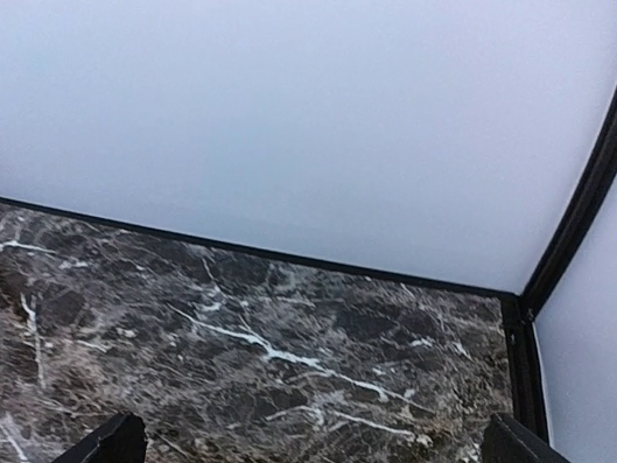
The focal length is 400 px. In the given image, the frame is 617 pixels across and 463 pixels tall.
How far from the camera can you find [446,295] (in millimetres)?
507

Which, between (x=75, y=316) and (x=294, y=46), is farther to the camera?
(x=75, y=316)

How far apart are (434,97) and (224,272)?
0.338m

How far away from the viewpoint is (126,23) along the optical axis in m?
0.409

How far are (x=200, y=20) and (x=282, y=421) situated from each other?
43.7 centimetres

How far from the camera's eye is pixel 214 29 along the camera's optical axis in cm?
40.1

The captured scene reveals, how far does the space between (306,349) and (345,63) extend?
0.315m

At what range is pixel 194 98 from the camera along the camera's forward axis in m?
0.458

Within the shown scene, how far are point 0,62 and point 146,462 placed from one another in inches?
24.11

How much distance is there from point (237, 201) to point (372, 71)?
253mm

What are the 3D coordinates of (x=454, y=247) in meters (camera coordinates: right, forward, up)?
(0.197, 0.515, -0.022)

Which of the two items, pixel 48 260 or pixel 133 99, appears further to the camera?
pixel 48 260

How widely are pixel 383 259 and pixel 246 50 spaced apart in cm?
32.7

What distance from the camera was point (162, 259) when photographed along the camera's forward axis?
53.1 cm

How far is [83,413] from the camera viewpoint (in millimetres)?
344

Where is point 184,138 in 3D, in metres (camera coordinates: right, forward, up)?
(-0.161, 0.495, 0.122)

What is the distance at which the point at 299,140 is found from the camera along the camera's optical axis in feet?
1.534

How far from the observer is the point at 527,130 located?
1.300ft

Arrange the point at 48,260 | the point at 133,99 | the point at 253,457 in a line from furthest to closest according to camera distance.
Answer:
the point at 48,260
the point at 133,99
the point at 253,457

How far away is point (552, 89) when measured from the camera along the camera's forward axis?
0.360 metres

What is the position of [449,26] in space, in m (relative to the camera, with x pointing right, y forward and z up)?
(0.142, 0.351, 0.208)

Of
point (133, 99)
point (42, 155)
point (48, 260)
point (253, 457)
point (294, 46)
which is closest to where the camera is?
point (253, 457)
